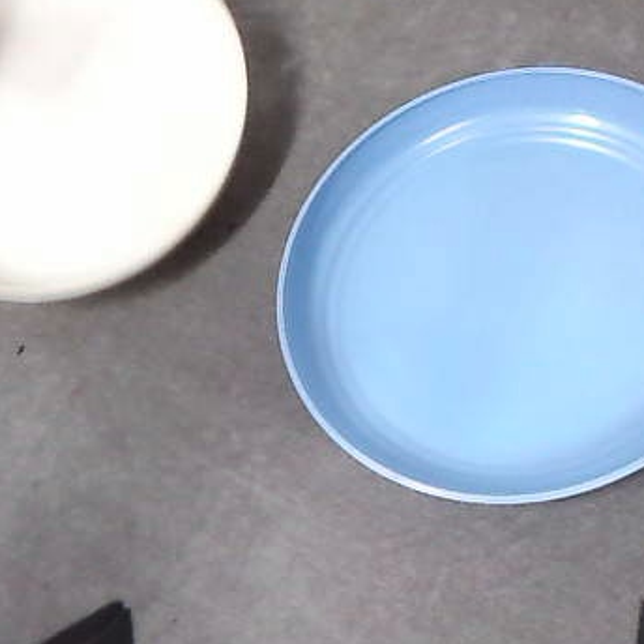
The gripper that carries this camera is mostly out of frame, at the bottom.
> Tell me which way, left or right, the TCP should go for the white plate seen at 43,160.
Left.
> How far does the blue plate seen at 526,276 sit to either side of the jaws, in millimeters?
Maybe 61 mm to the right.
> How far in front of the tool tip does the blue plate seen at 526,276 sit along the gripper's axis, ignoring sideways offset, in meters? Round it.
Looks like 0.26 m.
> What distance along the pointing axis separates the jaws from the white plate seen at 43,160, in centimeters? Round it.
Roughly 37 cm.
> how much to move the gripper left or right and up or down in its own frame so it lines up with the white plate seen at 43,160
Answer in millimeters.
The gripper should go 183 mm to the left and 40 mm up.
